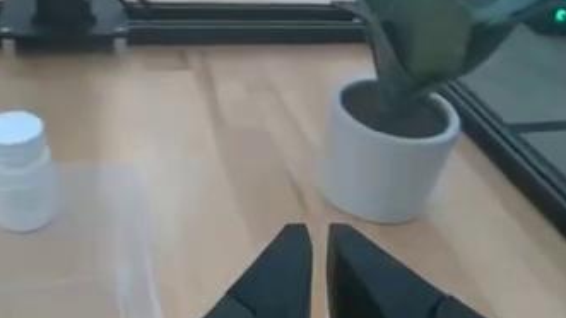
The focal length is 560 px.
What's the spatial distance between the spot at pixel column 349, row 132 and the spot at pixel column 141, row 17 (centimeters)? Round it. Answer: The Euclidean distance from the spot at pixel column 349, row 132 to the spot at pixel column 141, row 17 measures 33 centimetres.
What's the spatial distance between the spot at pixel column 161, row 106 and the spot at pixel column 117, row 170 (centimeters)? Round it. Answer: The Euclidean distance from the spot at pixel column 161, row 106 to the spot at pixel column 117, row 170 measures 21 centimetres.
What's the spatial distance between the spot at pixel column 117, row 312 and the spot at pixel column 218, row 53 (centimeters)? Round it. Answer: The Euclidean distance from the spot at pixel column 117, row 312 to the spot at pixel column 218, row 53 measures 35 centimetres.
How far away from the viewer does the spot at pixel column 561, row 11 sit (centimeters)? Round it. Answer: As far as I can tell, the spot at pixel column 561, row 11 is 360 centimetres from the camera.
At what distance from the camera does the spot at pixel column 161, row 106 appear (centimeters)? Round it. Answer: The distance from the camera to the spot at pixel column 161, row 106 is 49 centimetres.
Could you estimate how far the spot at pixel column 141, row 17 is from the camera (centimeters)? Round it. Answer: From where the picture was taken, the spot at pixel column 141, row 17 is about 60 centimetres away.
